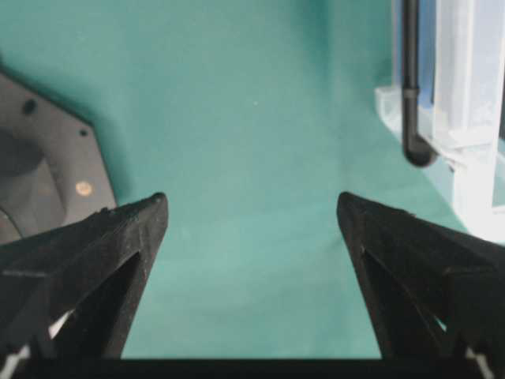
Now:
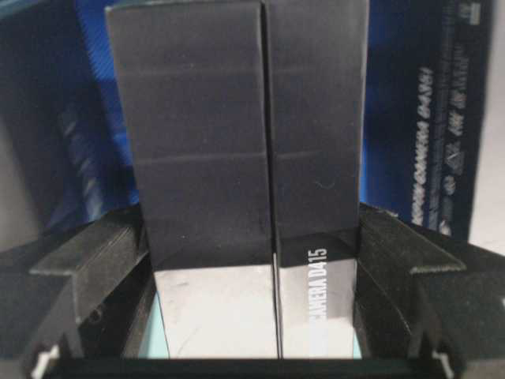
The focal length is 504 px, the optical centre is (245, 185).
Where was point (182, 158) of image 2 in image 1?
out of view
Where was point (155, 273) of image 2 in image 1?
moved
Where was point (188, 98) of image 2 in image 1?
out of view
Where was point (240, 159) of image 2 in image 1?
out of view
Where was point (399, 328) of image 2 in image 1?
on the gripper
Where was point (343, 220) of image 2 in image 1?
moved
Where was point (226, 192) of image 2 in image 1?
out of view
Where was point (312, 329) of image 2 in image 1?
out of view
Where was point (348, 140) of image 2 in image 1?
out of view
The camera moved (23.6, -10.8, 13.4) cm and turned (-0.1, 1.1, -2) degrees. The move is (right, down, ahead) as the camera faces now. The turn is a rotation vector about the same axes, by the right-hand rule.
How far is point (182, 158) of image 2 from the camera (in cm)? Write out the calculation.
Match in image 1: out of view, so can't triangulate
Depth by eye ≈ 11.4 cm
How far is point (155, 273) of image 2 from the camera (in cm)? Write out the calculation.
Match in image 1: it moved, so can't triangulate
Depth by eye ≈ 12.6 cm
